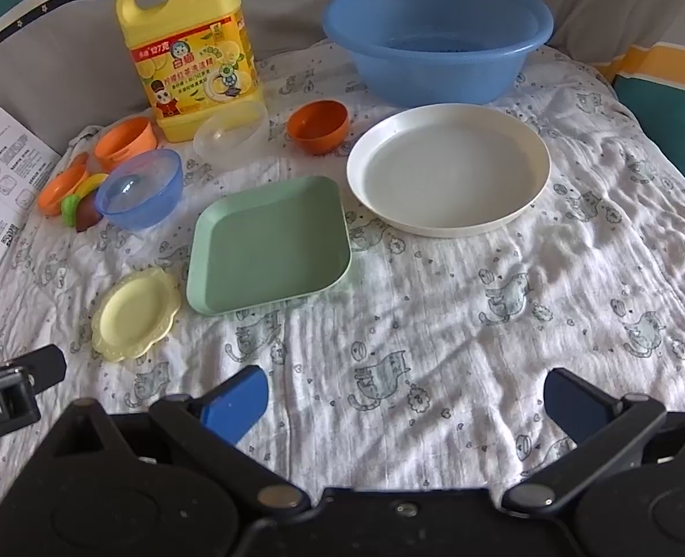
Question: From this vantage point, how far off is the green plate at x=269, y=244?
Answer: 37.7 centimeters.

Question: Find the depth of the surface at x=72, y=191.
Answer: 48.8 centimeters.

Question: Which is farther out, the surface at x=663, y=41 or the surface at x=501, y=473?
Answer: The surface at x=663, y=41.

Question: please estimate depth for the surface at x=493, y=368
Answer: 26.2 centimeters.

